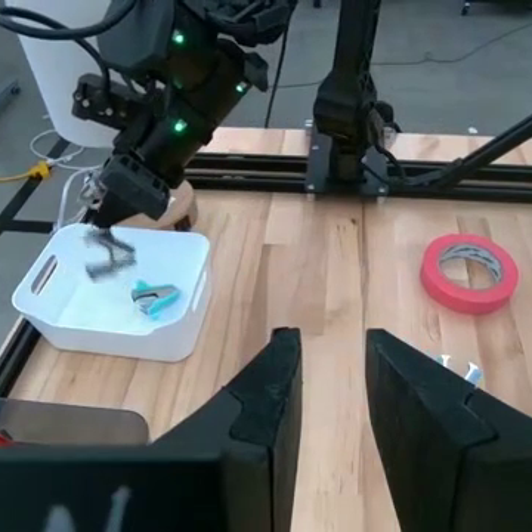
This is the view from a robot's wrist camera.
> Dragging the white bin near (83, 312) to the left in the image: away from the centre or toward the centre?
away from the centre
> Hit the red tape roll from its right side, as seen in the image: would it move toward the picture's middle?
yes
